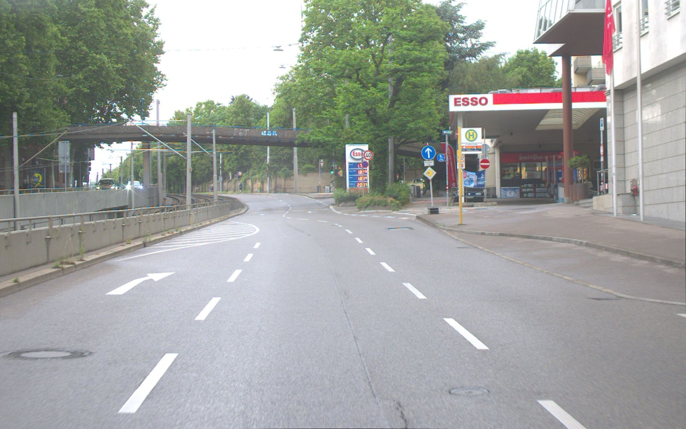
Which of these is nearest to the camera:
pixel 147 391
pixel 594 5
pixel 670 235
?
pixel 147 391

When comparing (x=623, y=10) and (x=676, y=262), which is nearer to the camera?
(x=676, y=262)

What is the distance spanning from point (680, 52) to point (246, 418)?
3065 centimetres

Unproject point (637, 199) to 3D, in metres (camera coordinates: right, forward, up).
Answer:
(10.25, 42.19, 0.36)

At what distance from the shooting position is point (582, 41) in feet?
165

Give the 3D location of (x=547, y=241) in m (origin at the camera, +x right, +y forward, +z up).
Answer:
(5.72, 33.81, -0.87)

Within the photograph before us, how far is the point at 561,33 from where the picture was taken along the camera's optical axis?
48.4m

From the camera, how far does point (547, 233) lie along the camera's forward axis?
35619 mm

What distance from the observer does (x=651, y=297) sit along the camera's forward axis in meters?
18.0

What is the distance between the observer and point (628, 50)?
42.4 metres

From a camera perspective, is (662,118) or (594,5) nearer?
(662,118)

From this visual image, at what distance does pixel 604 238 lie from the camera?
1266 inches

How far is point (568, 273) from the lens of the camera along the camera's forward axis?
23668 mm

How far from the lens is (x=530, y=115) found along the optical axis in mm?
76759

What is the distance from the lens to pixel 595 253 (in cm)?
2859

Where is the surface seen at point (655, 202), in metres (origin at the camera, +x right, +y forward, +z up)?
(9.59, 37.27, 0.22)

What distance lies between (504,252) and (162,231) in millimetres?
13196

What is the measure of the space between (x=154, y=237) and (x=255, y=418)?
83.0ft

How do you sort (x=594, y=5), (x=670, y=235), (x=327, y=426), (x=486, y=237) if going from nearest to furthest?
(x=327, y=426) → (x=670, y=235) → (x=486, y=237) → (x=594, y=5)

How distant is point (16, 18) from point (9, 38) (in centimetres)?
132

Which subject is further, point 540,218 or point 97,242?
point 540,218

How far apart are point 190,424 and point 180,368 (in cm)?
255

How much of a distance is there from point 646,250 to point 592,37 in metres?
23.5
